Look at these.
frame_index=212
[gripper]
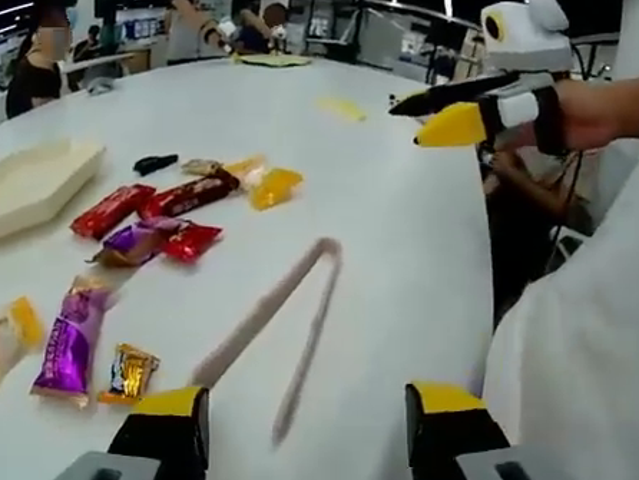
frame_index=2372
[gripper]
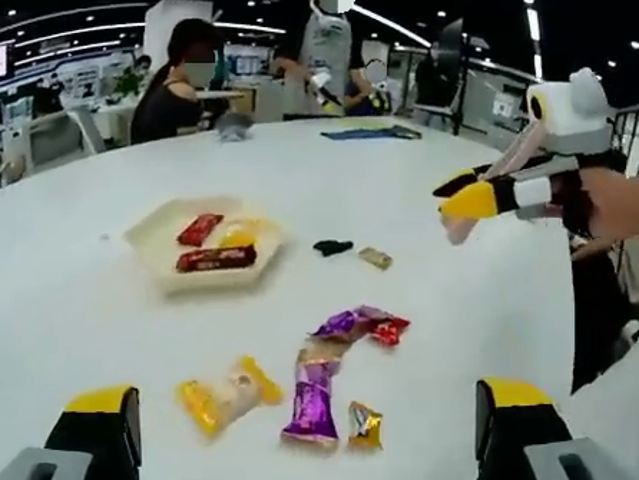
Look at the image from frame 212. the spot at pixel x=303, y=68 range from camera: 109.3 centimeters
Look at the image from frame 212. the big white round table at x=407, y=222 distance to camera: 27.9 centimeters
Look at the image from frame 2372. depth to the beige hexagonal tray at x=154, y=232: 37.4 centimeters
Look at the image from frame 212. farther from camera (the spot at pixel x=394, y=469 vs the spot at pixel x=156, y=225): The spot at pixel x=156, y=225
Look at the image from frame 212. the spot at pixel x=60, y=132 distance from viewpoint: 38.3 centimeters
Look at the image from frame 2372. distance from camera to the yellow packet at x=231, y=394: 19.3 centimeters
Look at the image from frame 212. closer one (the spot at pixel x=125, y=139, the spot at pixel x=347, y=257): The spot at pixel x=347, y=257
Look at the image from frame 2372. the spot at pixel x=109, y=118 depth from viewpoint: 231.4 centimeters
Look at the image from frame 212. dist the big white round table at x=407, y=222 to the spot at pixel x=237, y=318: 18.2 centimeters
